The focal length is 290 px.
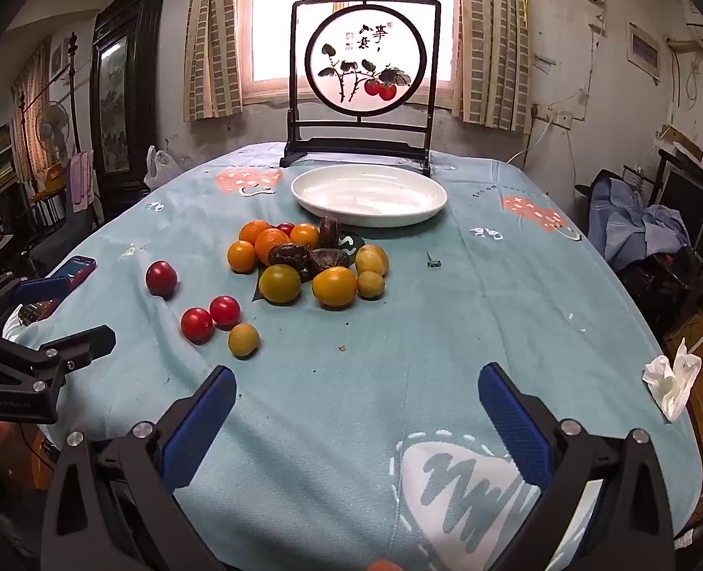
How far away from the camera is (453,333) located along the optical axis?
24.7 centimetres

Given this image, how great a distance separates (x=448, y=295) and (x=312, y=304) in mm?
138

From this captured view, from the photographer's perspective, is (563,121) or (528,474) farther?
(563,121)

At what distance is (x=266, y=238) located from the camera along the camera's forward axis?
0.313 metres

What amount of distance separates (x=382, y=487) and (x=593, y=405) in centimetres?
19.4

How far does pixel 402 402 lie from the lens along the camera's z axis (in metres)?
0.194

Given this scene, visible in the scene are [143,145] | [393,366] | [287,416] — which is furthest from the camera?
[143,145]

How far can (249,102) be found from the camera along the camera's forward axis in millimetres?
1183

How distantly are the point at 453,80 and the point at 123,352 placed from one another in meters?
1.331

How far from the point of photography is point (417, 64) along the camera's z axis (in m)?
0.496

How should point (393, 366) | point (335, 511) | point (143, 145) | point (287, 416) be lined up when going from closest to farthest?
point (335, 511)
point (287, 416)
point (393, 366)
point (143, 145)

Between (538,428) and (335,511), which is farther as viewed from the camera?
(335,511)

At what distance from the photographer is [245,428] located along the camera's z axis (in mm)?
155

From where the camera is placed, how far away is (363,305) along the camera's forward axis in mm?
278

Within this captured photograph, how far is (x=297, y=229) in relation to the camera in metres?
0.340

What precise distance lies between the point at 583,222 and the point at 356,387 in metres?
1.569

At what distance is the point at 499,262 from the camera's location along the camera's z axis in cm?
33.3

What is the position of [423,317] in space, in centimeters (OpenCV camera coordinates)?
(6.6, 3.0, 26.3)

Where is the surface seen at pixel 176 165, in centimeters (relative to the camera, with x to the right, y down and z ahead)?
(-85.1, -57.7, 114.4)

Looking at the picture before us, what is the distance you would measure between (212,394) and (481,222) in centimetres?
43.1

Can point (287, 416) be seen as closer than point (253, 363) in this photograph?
Yes

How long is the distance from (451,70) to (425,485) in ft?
4.323

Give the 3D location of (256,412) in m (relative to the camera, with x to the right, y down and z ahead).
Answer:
(-0.060, 0.079, 0.164)
